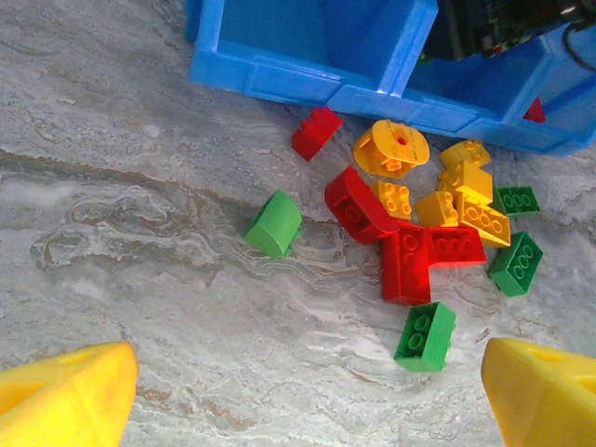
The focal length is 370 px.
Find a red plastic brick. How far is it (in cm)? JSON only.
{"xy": [318, 129], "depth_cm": 28.5}
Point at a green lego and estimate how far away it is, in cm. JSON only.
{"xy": [425, 342], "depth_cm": 26.7}
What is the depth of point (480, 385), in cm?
30.7
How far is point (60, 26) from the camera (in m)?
0.254
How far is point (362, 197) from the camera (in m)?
0.279
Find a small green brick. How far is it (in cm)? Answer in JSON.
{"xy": [512, 200], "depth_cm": 38.3}
